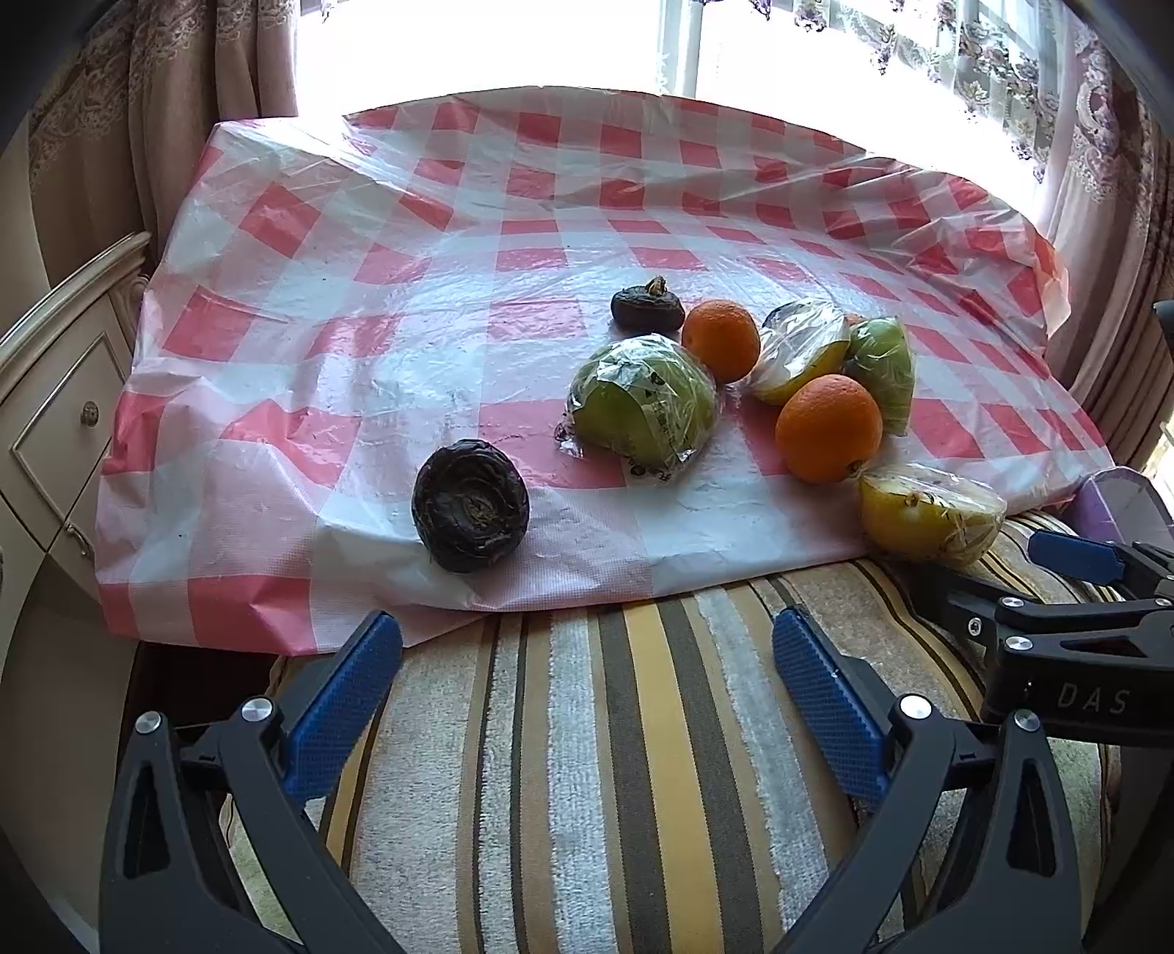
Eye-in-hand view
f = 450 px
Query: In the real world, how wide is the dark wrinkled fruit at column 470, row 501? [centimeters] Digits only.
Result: 3.5
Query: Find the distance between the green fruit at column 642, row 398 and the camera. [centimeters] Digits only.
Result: 15.5
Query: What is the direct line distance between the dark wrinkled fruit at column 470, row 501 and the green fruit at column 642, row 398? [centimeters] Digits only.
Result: 6.8
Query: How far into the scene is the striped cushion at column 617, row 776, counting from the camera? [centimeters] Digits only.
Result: 8.7
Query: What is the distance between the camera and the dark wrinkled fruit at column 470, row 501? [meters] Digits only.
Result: 0.132
